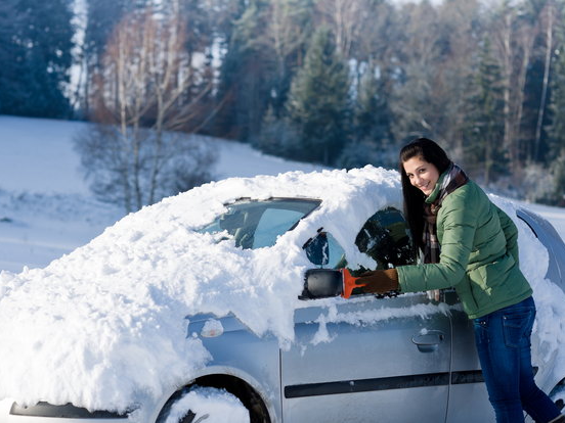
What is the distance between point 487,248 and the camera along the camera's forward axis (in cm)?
440

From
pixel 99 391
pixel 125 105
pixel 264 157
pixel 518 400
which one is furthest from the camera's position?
pixel 264 157

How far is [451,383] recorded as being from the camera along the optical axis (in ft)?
15.4

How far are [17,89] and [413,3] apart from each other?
3354 cm

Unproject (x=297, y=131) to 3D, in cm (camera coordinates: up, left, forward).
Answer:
(533, -98, 5637)

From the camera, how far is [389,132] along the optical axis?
5739cm

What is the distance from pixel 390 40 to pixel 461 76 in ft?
29.7

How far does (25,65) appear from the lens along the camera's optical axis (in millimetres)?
59871

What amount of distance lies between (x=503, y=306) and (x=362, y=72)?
60.3m

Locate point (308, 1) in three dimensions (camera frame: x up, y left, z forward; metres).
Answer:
(16.88, -2.09, 68.27)

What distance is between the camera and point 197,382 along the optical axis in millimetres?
3971

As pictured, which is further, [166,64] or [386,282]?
[166,64]

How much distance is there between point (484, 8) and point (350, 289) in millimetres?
68245

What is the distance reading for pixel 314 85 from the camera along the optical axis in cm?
5570

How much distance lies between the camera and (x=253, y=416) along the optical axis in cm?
412

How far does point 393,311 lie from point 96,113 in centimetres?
2949

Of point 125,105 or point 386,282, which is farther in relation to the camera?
point 125,105

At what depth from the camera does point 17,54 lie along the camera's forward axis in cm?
6108

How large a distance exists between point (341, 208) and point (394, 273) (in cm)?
60

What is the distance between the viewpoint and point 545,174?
5336cm

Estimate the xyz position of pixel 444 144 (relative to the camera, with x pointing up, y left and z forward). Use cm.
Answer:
(431, -1041, 5502)

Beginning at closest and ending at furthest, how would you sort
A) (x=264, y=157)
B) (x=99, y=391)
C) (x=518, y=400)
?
1. (x=99, y=391)
2. (x=518, y=400)
3. (x=264, y=157)
